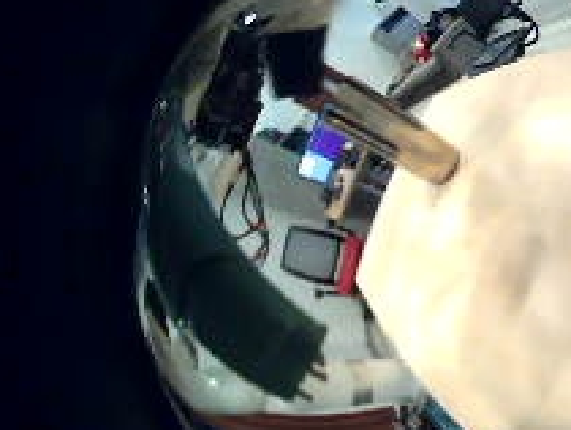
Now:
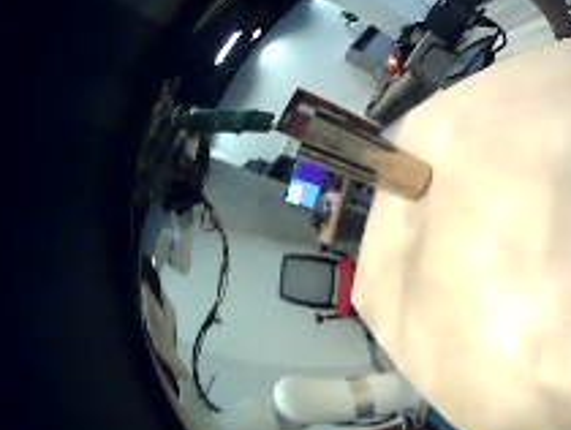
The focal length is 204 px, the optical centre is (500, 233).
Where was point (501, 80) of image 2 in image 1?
[532, 75]
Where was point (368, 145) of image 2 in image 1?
[394, 120]
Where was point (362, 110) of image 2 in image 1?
[384, 90]
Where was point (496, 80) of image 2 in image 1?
[526, 74]
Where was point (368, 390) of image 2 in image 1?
[367, 376]
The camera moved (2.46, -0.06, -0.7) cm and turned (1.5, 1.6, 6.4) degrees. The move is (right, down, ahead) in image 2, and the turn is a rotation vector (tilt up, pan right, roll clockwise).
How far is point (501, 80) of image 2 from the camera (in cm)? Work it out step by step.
In image 1: (532, 75)
Lens distortion: too large to triangulate
Depth by eye ≈ 39.8 cm
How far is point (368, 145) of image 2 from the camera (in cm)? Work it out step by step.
In image 1: (394, 120)
Lens distortion: too large to triangulate
Depth by eye ≈ 32.8 cm
